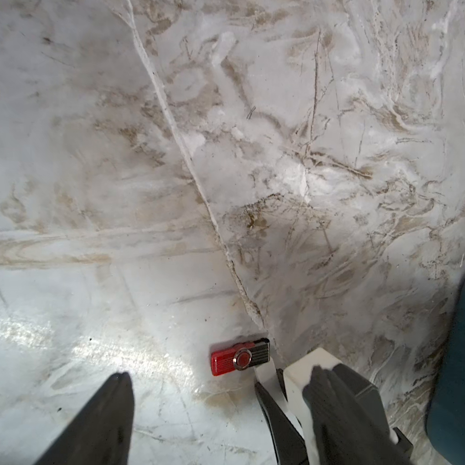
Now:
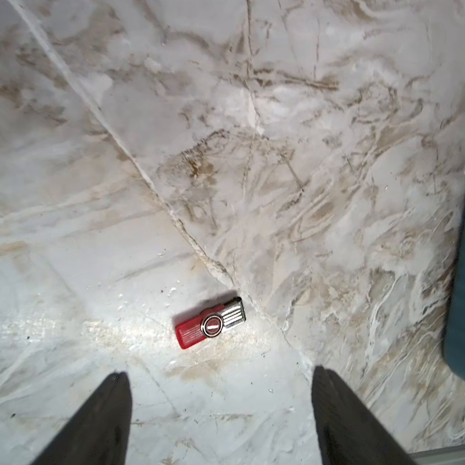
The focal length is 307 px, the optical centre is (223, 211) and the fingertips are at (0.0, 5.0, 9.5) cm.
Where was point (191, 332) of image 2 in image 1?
[222, 362]
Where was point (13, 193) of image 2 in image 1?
[111, 213]
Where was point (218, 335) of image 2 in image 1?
[244, 369]
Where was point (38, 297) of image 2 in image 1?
[107, 304]
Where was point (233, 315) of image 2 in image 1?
[258, 353]
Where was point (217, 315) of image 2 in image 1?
[246, 350]
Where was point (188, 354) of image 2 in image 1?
[215, 382]
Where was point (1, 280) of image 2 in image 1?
[82, 284]
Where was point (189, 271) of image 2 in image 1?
[231, 307]
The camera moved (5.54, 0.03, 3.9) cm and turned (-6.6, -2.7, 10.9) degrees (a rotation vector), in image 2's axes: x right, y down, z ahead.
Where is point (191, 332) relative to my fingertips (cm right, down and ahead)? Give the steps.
In image 1: (222, 362)
Lens distortion: small
Corrected for the turn = (222, 362) rotated by (6.6, 2.7, -10.9) degrees = (260, 317)
Disparity in x = 260 - 191 = 69 px
Pixels from centre = 260 - 223 = 37 px
Depth = (focal length * move right - pixels from centre * move ahead) / disparity = (307 * 5.54 - 37 * 3.9) / 69 = (1700.78 - 144.3) / 69 = 1556.48 / 69 = 22.6 cm
Right of the camera: about -2.3 cm
Down from the camera: about 8.3 cm
From the fingertips = (right, down, depth) - fingertips = (-2.3, 8.3, 22.6) - (0.0, 5.0, 9.5) = (-2.3, 3.3, 13.1) cm
If I closed now, would that point be between the fingertips? no
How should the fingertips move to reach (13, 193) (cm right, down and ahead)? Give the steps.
In image 1: (111, 213)
Lens distortion: small
Corrected for the turn = (111, 213) rotated by (6.6, 2.7, -10.9) degrees = (126, 198)
Disparity in x = 126 - 13 = 113 px
Pixels from centre = 126 - 223 = -97 px
Depth = (focal length * move right - pixels from centre * move ahead) / disparity = (307 * 5.54 - (-97) * 3.9) / 113 = (1700.78 - (-378.3)) / 113 = 2079.08 / 113 = 18.4 cm
Right of the camera = (x - centre x) * depth / focal length = (13 - 223) * 18.4 / 307 = -12.6 cm
Down from the camera = (y - centre y) * depth / focal length = (193 - 211) * 18.4 / 307 = -1.1 cm
From the fingertips = (right, down, depth) - fingertips = (-12.6, -1.1, 18.4) - (0.0, 5.0, 9.5) = (-12.6, -6.1, 8.9) cm
If I closed now, would that point be between the fingertips? no
